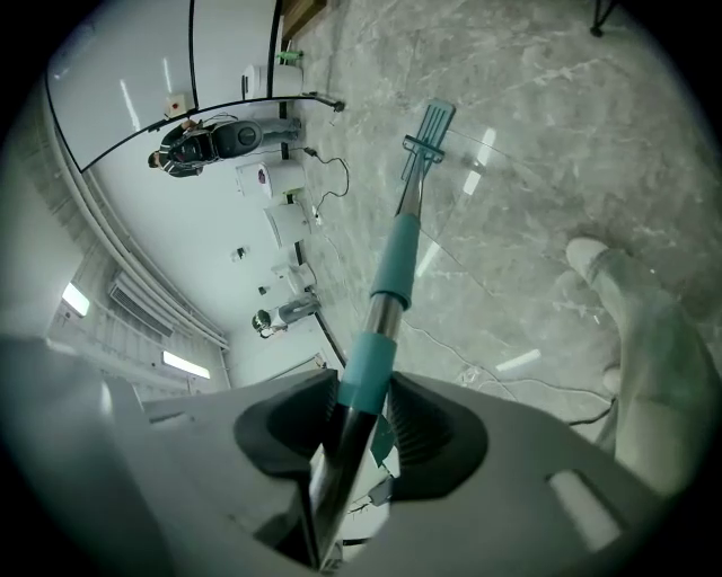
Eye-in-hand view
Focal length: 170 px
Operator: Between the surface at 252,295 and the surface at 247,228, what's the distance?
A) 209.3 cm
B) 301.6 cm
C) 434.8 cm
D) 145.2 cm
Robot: D
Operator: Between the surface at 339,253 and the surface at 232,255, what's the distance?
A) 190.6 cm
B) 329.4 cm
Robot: A
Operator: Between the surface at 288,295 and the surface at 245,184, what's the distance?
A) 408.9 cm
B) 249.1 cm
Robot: B
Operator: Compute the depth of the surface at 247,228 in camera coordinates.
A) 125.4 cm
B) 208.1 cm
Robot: B
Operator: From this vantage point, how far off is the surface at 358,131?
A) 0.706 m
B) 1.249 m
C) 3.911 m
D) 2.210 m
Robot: A
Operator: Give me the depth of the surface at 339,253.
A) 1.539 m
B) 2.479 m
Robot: A
